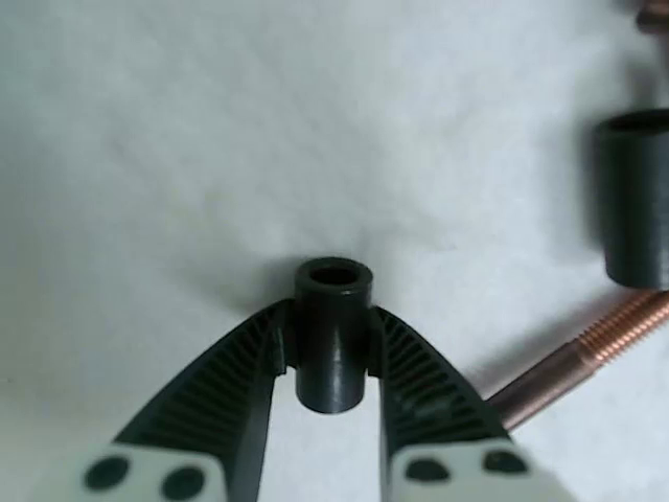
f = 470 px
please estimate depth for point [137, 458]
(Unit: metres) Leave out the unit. 0.076
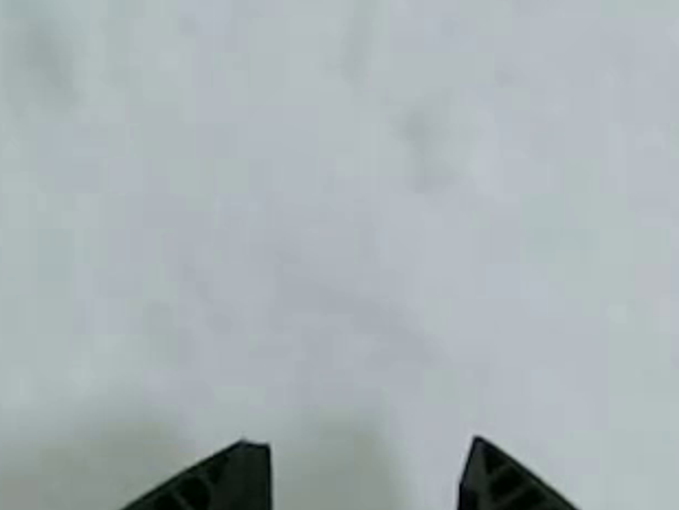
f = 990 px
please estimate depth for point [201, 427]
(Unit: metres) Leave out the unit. 0.149
